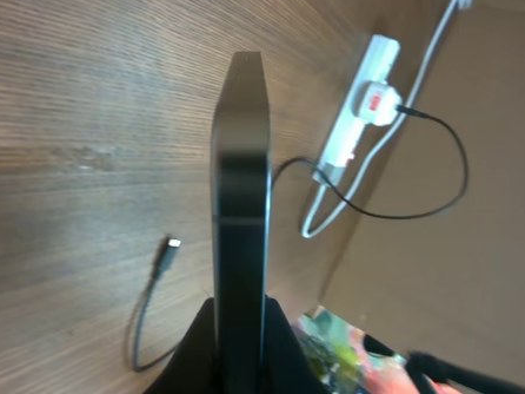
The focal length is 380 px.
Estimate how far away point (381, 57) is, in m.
0.481
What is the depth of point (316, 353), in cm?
234.4
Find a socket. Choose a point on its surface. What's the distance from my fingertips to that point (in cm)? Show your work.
Where the fingertips would meet: pixel (238, 318), depth ≈ 9.5 cm
Socket: pixel (378, 59), depth ≈ 48.3 cm
Ahead = object depth - fingertip depth = 48.3 - 9.5 = 38.8 cm
Right of the fingertips ≈ 17.4 cm
Down from the fingertips ≈ -19.0 cm
Distance = √(ahead² + right² + down²) = √(38.8² + 17.4² + (-19.0)²) = 46.6 cm
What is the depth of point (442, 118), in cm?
80.7
